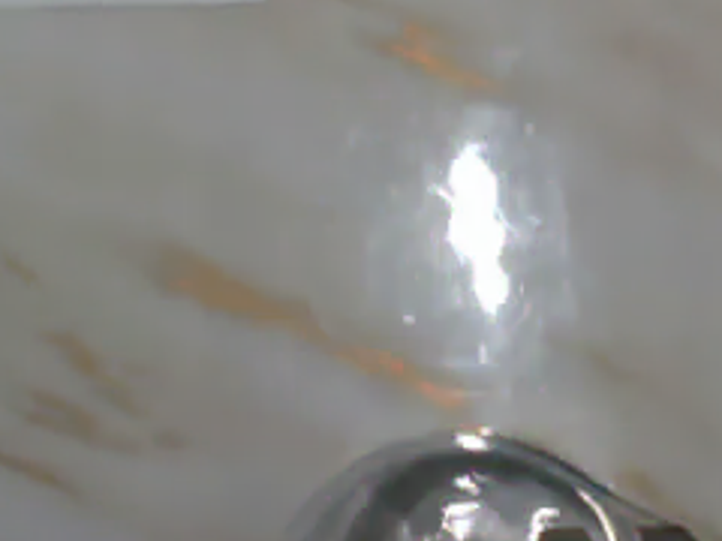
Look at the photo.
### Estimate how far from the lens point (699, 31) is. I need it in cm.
Somewhere near 39.6 centimeters.

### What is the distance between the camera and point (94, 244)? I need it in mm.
About 412 millimeters from the camera.

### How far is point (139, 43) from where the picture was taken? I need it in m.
0.416 meters or so.

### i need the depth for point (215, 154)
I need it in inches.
Roughly 16.2 inches from the viewpoint.

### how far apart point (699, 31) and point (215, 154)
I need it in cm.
My estimate is 14.8 centimeters.

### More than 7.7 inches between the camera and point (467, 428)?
yes

